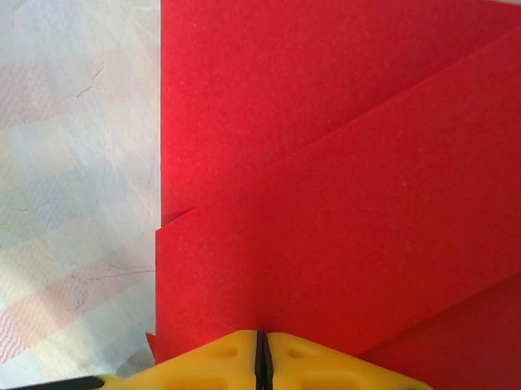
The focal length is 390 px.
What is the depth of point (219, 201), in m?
0.081
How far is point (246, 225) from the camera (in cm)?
7.9
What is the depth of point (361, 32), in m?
0.051
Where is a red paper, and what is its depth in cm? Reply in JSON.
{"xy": [432, 197], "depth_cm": 5.5}
